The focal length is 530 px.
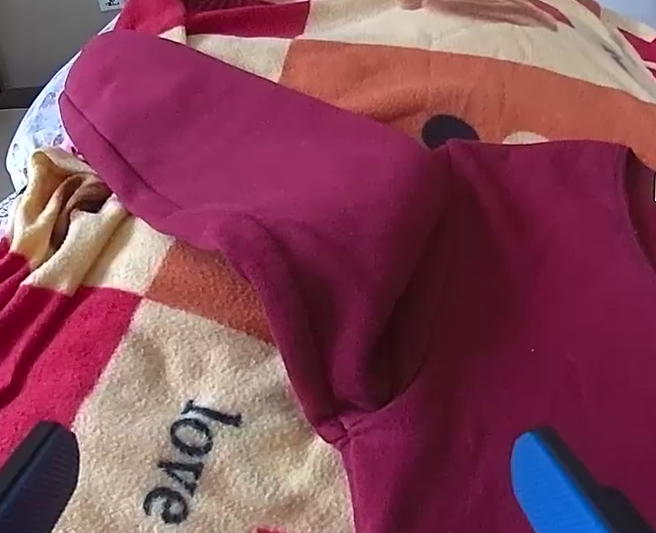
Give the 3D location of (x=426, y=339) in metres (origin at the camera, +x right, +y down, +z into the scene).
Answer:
(0.042, 0.030, 0.217)

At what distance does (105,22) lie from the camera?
1.297 metres

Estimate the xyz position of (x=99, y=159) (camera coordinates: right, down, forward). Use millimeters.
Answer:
(-132, -63, 282)

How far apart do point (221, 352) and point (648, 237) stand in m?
0.249

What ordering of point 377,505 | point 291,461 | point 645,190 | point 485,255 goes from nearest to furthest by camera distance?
point 377,505 < point 291,461 < point 485,255 < point 645,190

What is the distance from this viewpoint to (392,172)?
0.240 meters

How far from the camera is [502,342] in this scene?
226 mm

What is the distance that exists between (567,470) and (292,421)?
0.134 m

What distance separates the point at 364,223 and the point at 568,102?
209 mm

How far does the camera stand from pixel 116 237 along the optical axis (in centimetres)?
25.1

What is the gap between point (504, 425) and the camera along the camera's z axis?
201 millimetres

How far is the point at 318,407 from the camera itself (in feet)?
0.634

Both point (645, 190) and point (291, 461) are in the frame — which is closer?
point (291, 461)

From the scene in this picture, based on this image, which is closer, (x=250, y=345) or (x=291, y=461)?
(x=291, y=461)

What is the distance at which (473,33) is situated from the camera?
36.1 cm

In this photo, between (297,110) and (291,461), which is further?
(297,110)

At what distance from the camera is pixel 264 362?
22.1 centimetres

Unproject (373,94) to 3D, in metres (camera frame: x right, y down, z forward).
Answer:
(0.029, -0.107, 0.316)

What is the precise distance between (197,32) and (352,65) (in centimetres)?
12.5

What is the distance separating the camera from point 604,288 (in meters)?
0.249

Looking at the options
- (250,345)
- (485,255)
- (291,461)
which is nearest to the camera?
(291,461)

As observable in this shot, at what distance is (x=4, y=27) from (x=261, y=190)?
5.259 ft

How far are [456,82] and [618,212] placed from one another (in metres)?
0.132
